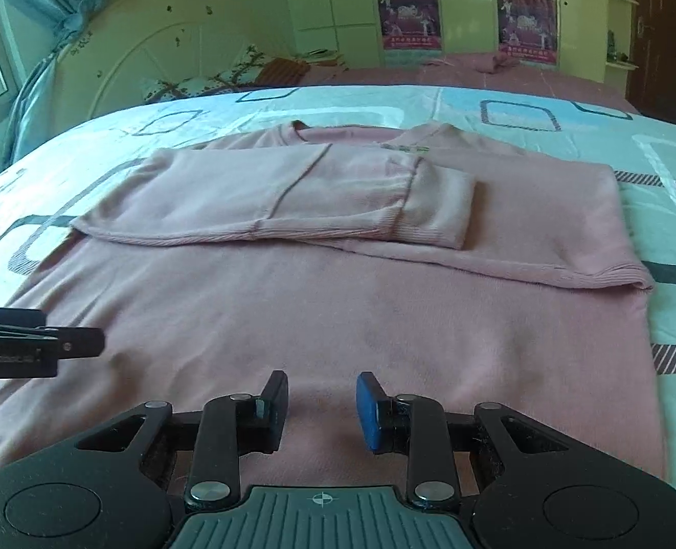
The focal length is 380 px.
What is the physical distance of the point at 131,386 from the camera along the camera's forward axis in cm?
18.6

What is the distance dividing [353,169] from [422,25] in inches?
89.61

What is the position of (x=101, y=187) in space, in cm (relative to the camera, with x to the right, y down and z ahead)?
(-31.3, -12.0, 43.0)

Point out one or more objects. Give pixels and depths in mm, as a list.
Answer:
- pink sweater [323, 294]: 228 mm

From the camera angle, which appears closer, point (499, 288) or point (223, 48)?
point (499, 288)

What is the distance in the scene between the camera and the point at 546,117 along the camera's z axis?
0.424 metres

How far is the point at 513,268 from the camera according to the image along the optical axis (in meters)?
0.218

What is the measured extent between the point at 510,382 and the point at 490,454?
0.109m

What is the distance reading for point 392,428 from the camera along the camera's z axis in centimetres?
9.2

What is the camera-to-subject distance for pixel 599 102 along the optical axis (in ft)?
3.658

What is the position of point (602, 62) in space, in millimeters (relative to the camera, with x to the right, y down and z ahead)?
(1673, -1349, 1693)

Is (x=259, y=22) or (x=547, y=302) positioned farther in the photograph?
(x=259, y=22)

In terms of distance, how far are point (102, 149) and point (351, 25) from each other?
215.9cm

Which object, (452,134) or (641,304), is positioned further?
(452,134)

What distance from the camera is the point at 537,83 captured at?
4.295ft

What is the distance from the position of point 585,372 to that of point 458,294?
8.7cm

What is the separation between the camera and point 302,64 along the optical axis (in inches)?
70.82

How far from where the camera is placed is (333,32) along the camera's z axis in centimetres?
217.7
